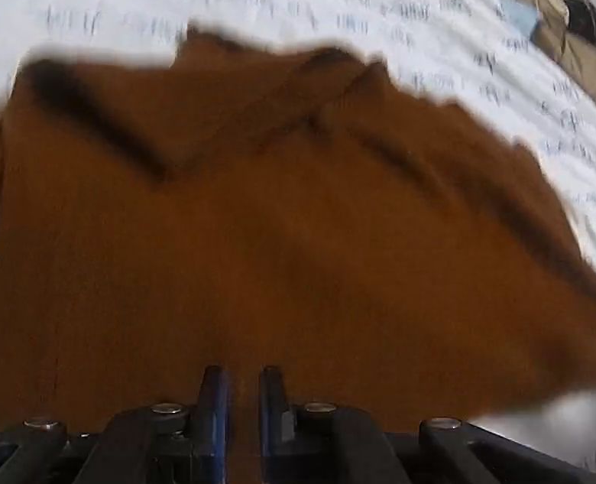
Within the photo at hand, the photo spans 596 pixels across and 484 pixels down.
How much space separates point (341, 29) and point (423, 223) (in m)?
0.23

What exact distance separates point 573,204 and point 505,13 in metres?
0.41

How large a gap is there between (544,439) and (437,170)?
0.18 metres

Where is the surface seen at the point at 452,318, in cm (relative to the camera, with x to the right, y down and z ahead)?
(7.5, 3.7, 26.9)

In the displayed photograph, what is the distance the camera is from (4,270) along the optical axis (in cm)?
16.9

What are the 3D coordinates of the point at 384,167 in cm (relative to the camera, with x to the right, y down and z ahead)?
(5.2, -4.4, 33.6)

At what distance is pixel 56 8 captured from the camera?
0.30 meters

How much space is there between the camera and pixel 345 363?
0.703 ft

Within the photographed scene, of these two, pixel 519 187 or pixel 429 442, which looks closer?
pixel 429 442

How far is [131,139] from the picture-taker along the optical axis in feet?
0.73

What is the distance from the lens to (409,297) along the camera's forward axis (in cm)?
26.3

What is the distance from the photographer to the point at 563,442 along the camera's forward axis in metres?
0.28

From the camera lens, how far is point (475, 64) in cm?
56.3

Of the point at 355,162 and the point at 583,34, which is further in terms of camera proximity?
the point at 583,34

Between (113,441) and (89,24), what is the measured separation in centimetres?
28.8

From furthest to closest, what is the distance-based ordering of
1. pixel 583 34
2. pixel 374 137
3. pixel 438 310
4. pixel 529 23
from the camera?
pixel 583 34
pixel 529 23
pixel 374 137
pixel 438 310

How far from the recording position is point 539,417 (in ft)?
0.91
